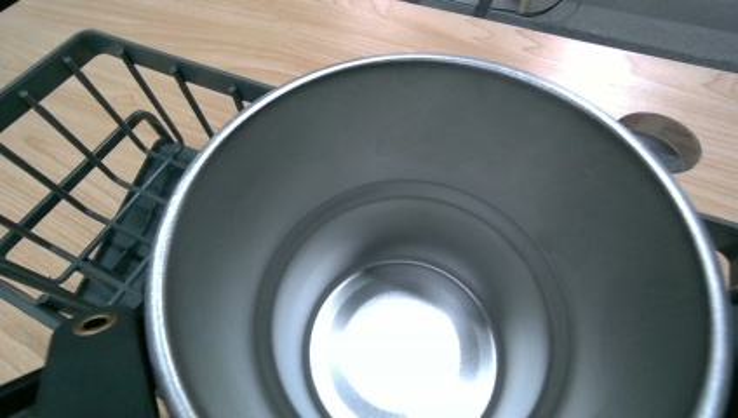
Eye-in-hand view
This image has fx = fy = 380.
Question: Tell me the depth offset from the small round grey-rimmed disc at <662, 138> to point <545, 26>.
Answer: 41.2 in

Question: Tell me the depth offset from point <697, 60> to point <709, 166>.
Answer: -37.4 in

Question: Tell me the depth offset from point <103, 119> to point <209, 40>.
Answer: 1.7 in

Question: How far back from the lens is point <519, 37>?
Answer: 11.5 in

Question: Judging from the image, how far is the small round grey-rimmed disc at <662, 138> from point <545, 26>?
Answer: 49.9 in

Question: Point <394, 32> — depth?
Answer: 12.1 in

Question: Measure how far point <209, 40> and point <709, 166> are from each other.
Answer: 14.4 in

